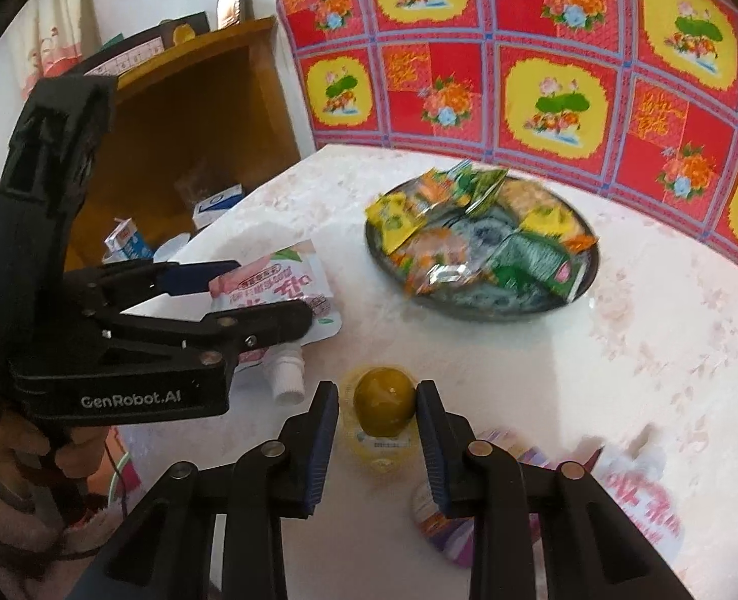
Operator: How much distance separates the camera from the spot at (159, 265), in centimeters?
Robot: 15.7 centimeters
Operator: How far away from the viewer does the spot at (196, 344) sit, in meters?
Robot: 0.097 meters
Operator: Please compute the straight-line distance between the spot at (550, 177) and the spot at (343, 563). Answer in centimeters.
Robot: 39.5 centimeters
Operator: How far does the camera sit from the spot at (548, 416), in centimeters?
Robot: 13.1 centimeters
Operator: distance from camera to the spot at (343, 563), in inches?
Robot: 4.0 inches
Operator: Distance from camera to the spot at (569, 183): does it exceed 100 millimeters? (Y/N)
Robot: Y
